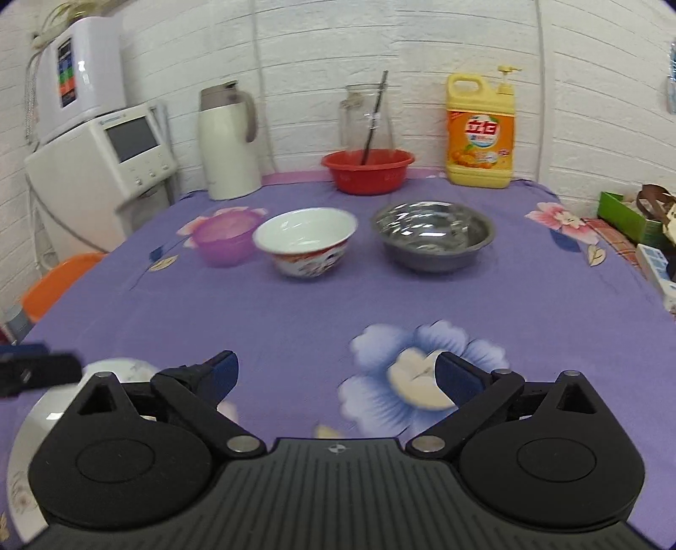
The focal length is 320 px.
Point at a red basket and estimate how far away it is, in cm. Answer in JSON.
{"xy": [383, 174], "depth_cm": 53.4}
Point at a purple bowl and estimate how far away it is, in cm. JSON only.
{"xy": [224, 241], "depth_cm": 35.7}
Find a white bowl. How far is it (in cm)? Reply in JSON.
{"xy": [303, 254], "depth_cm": 30.1}
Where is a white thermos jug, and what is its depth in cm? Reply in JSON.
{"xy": [226, 123], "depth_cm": 56.6}
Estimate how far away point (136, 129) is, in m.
0.597
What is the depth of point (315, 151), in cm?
70.2
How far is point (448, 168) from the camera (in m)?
0.596
